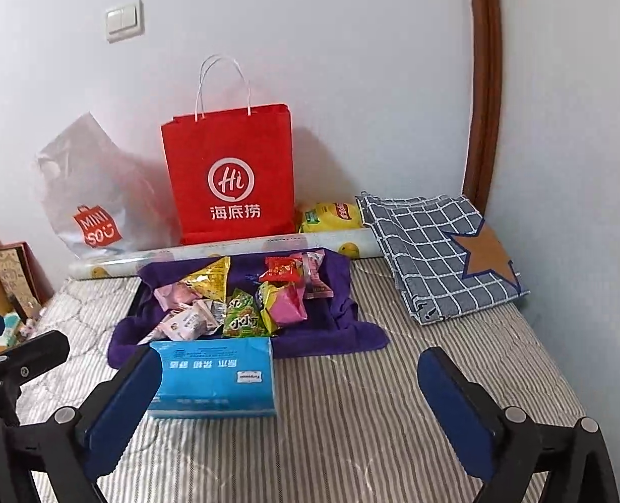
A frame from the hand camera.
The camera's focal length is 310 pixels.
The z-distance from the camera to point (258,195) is 55 centimeters.
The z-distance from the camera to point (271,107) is 54 centimeters.
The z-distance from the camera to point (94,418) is 6 centimeters.
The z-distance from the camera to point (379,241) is 57 centimeters.
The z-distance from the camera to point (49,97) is 46 centimeters.
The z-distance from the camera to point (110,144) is 46 centimeters.
